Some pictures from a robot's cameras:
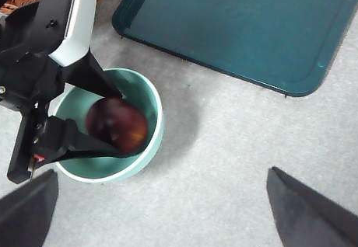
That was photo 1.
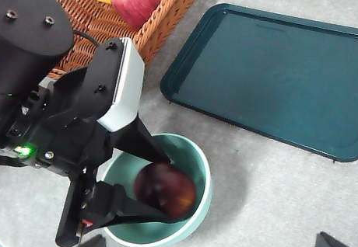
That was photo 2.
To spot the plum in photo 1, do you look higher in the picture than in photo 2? yes
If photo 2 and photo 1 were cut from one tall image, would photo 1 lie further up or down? down
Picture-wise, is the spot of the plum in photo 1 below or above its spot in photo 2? above
